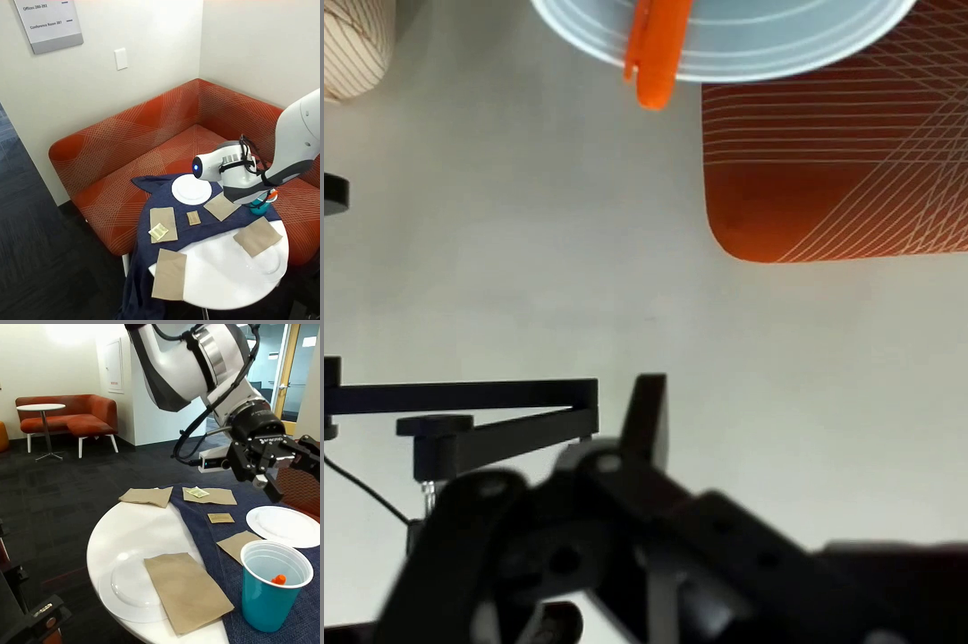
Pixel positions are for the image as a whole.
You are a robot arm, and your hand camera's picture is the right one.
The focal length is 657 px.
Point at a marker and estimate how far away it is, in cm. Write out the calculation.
Location: (659, 53)
Endpoints: (626, 45), (680, 56)
Size in pixels = √((680 − 626)² + (56 − 45)²) = 55 px
Actual size ≈ 1.5 cm
Distance from the camera = focal length × actual size / size in pixels = 657 × 1.5 / 55 = 17.9 cm
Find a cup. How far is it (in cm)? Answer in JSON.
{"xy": [768, 45], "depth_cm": 19.1}
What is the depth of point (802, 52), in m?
0.189
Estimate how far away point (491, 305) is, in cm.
110.9
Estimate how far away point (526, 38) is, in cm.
110.3
